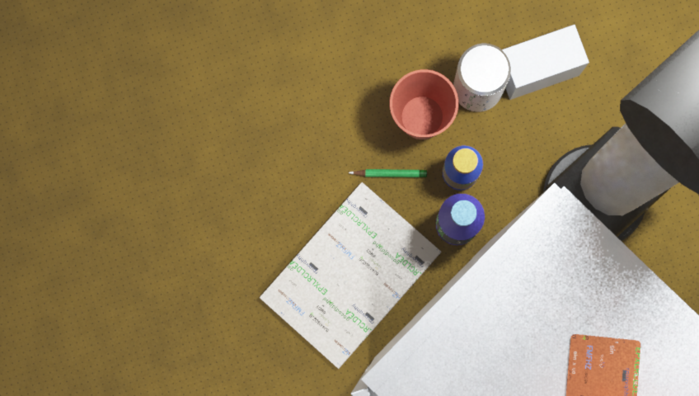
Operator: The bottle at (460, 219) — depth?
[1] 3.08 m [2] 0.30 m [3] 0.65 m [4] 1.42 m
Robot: 4
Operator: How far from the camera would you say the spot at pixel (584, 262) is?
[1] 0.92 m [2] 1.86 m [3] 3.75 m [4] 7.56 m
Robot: 1
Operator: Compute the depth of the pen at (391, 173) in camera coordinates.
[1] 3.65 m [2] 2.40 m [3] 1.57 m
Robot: 3
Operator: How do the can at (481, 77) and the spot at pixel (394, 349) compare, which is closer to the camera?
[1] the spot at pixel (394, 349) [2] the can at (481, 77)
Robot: 1
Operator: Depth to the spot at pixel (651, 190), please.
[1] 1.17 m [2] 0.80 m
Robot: 1
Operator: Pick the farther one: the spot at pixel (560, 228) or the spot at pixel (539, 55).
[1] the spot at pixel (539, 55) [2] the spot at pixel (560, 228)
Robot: 1
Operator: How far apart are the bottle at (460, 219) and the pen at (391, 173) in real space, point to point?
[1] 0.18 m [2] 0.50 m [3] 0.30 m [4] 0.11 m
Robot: 1
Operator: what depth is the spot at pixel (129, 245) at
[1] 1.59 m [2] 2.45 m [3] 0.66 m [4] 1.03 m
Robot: 1
